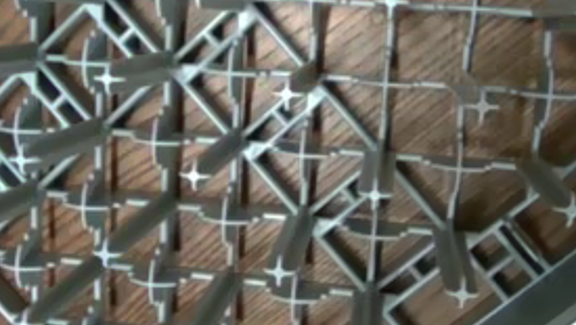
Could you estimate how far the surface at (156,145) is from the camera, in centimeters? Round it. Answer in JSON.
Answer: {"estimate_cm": 36}
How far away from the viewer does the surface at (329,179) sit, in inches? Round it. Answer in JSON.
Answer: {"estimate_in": 14}
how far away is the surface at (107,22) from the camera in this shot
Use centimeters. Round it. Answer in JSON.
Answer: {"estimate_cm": 35}
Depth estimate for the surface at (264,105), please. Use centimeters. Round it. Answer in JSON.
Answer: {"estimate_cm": 35}
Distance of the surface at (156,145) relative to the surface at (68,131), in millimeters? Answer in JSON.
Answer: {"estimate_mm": 48}
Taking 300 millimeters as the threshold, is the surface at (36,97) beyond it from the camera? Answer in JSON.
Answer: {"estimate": true}
